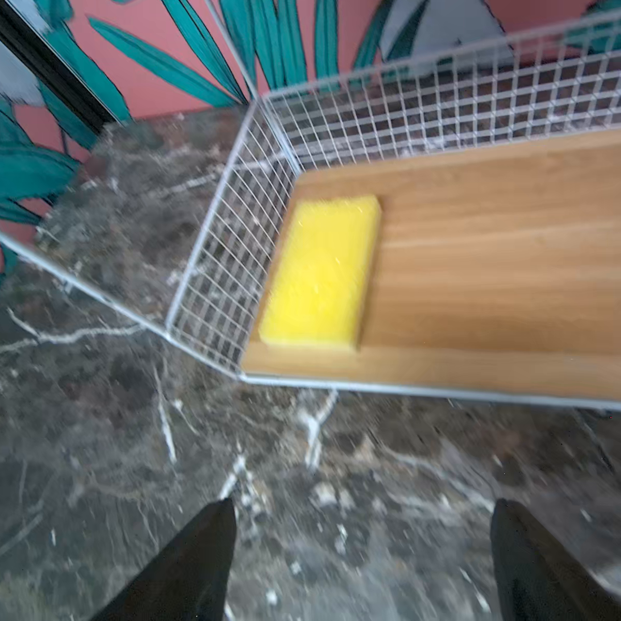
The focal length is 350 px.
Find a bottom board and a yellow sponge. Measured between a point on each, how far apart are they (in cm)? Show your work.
Bottom board: pixel (538, 287), depth: about 22.0 cm
Yellow sponge: pixel (314, 307), depth: about 24.1 cm
Gap in the image plane: about 14.4 cm
Depth gap = 24.1 - 22.0 = 2.1 cm
Straight-line distance = sqrt(gap in the image plane^2 + depth gap^2) = sqrt(14.4^2 + 2.1^2) = 14.6 cm
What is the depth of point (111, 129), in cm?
52.7
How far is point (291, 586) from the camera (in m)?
0.205
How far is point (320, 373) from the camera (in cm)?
24.1
